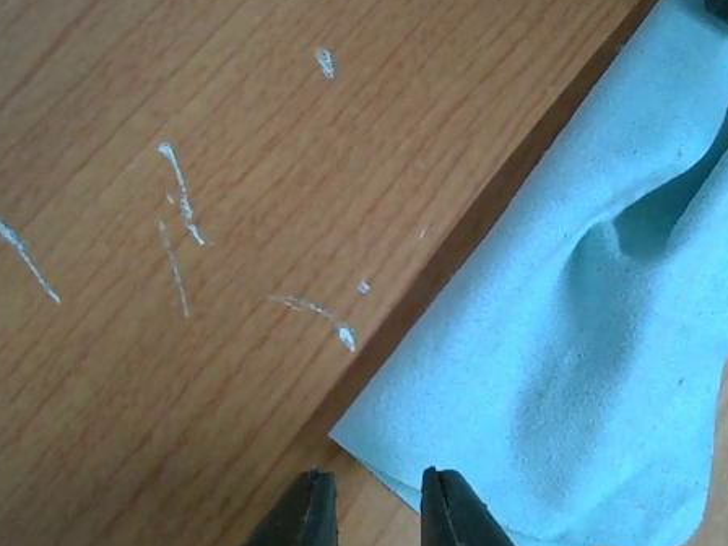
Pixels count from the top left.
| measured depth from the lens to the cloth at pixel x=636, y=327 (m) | 0.117 |
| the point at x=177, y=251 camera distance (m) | 0.118 |
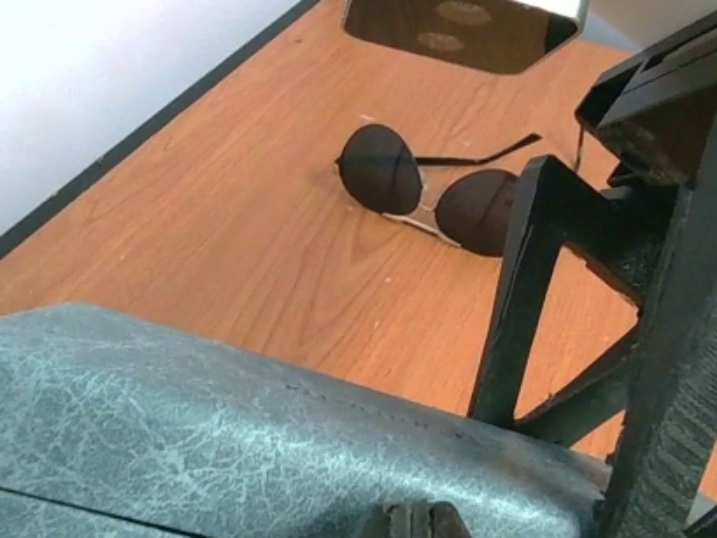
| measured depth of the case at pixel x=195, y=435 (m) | 0.096 |
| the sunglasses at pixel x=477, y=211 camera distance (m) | 0.414 |
